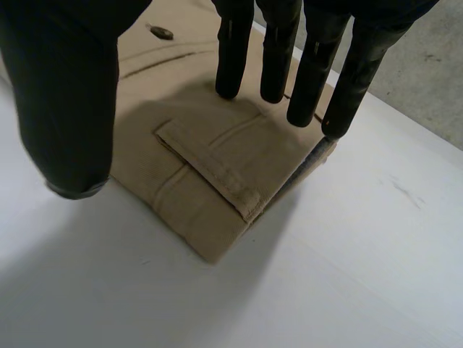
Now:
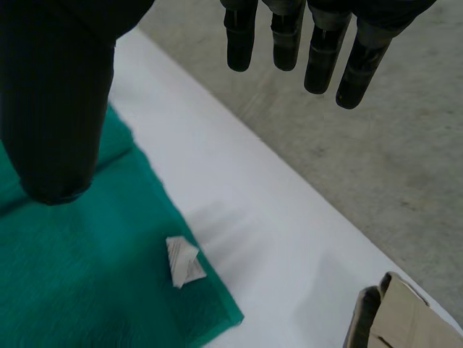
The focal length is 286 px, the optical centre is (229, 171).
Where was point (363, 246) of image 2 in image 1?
[388, 111]
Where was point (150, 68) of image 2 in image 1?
out of view
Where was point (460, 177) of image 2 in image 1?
out of view
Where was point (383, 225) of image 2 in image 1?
[406, 87]
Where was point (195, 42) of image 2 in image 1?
out of view
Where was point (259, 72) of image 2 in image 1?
out of view
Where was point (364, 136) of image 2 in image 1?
out of view
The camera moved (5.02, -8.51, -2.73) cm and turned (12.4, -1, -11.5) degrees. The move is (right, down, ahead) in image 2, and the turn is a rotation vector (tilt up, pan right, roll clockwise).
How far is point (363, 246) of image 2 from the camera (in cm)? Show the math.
In image 1: (388, 111)
Lens distortion: small
Corrected for the turn = (388, 111) rotated by (-12.4, 1, 11.5) degrees = (396, 206)
Parallax in y = 206 - 246 = -40 px
Pixels from centre = 206 - 171 = 35 px
Depth = (focal length * move down - pixels from centre * move ahead) / parallax = (286 * (-8.51) - 35 * (-2.73)) / (-40) = (-2433.86 - (-95.55)) / (-40) = -2338.31 / (-40) = 58.5 cm
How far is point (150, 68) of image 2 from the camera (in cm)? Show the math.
In image 1: out of view, so can't triangulate
Depth: about 63.9 cm
